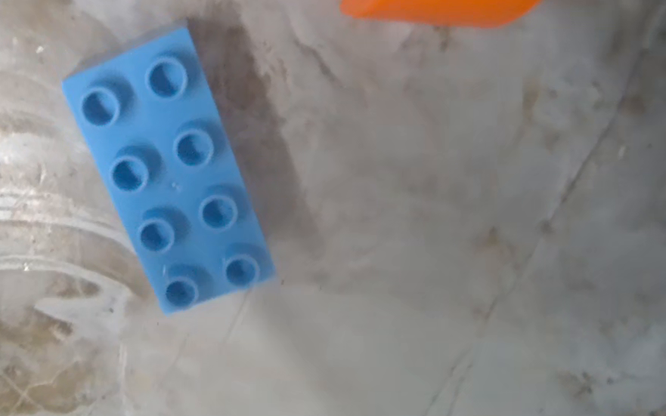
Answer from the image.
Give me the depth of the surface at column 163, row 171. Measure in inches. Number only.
4.5
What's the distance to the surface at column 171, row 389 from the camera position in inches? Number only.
6.5
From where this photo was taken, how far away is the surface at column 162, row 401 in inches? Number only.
6.5
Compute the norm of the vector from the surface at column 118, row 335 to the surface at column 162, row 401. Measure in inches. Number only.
1.1
